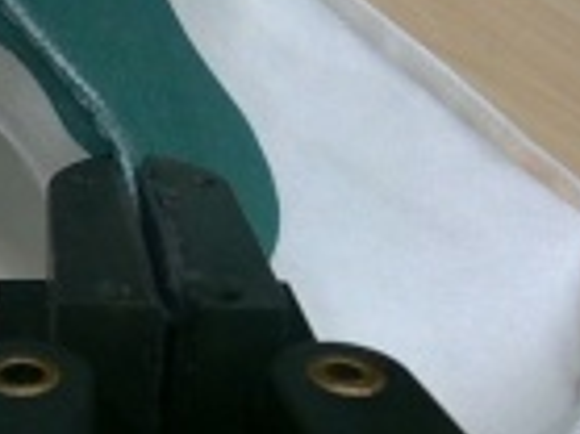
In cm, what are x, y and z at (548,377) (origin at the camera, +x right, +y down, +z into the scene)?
(6.7, 4.3, 27.4)

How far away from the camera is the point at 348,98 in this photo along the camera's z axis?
28.5cm

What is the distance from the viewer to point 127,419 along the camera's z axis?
79mm

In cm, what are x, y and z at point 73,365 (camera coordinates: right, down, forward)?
(-1.7, 1.2, 7.0)

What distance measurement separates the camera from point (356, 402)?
0.234ft

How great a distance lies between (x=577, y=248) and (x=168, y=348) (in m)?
0.24

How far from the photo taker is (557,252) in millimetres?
295

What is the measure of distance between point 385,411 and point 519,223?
0.23m

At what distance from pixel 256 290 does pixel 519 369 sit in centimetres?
20.0

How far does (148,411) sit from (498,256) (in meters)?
0.22

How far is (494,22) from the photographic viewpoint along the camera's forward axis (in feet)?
1.28

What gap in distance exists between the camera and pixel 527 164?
314mm

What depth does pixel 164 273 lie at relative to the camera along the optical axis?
0.09m

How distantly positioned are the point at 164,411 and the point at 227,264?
0.047 feet

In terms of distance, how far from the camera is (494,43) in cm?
38.4

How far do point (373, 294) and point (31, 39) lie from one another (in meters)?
0.16

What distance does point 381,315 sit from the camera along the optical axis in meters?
0.26

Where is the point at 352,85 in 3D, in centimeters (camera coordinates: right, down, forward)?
(1.7, -4.0, 28.7)
